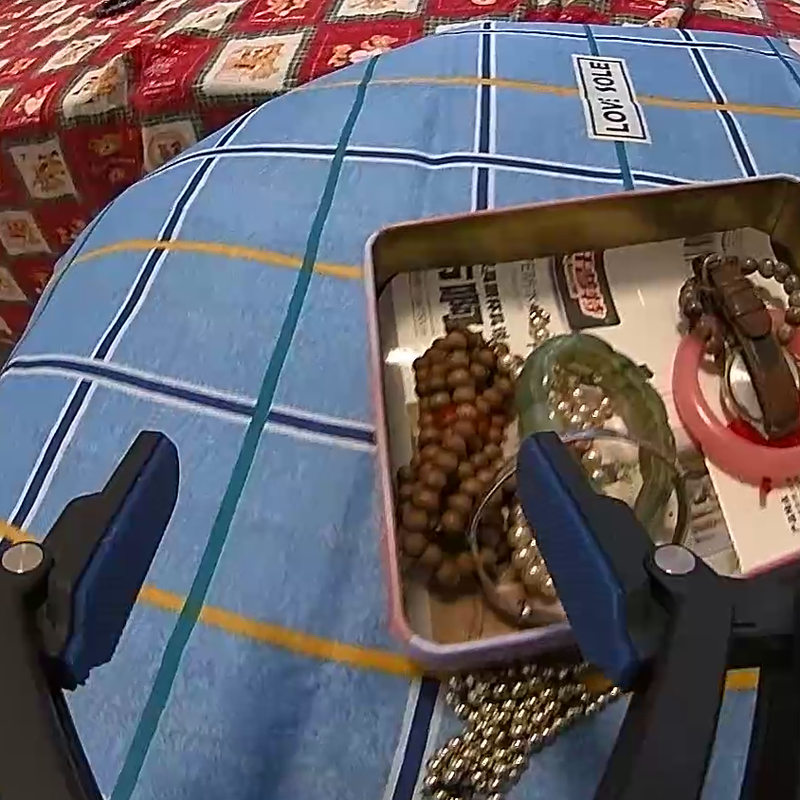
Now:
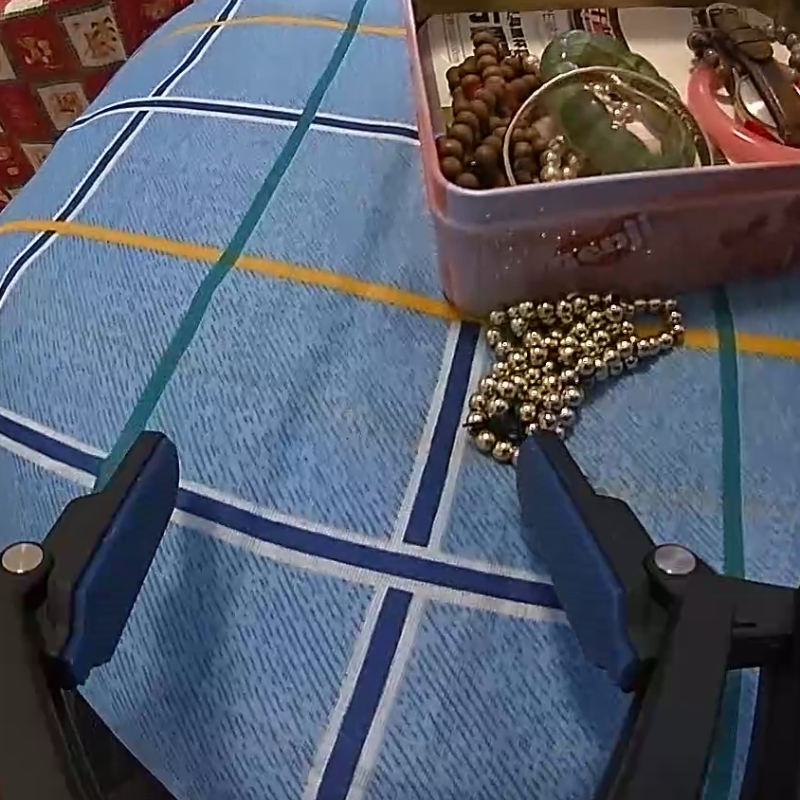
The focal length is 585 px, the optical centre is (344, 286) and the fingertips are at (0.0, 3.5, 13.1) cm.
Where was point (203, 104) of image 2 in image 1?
[149, 382]
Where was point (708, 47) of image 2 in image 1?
[701, 315]
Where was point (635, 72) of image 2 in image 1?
[619, 377]
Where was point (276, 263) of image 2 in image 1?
[240, 617]
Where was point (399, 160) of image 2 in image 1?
[361, 478]
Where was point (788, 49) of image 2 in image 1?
[784, 288]
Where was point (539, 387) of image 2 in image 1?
[489, 758]
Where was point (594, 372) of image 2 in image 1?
[542, 740]
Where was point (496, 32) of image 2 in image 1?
[468, 293]
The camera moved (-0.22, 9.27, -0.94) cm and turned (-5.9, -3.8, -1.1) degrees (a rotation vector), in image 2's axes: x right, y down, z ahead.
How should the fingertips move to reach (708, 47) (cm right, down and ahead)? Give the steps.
Match in image 1: (701, 315)
Lens distortion: too large to triangulate
Estimated depth ≈ 19.3 cm
Right of the camera ≈ 15.1 cm
Down from the camera ≈ -9.9 cm
Offset = (right, down, depth) − fingertips = (15.1, -9.9, 19.3) − (0.0, 3.5, 13.1) = (15.1, -13.4, 6.2) cm
Between the fingers? no
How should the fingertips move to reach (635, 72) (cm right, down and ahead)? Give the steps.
Match in image 1: (619, 377)
Lens distortion: too large to triangulate
Estimated depth ≈ 17.0 cm
Right of the camera ≈ 9.8 cm
Down from the camera ≈ -7.2 cm
Offset = (right, down, depth) − fingertips = (9.8, -7.2, 17.0) − (0.0, 3.5, 13.1) = (9.8, -10.7, 3.9) cm
Between the fingers? no
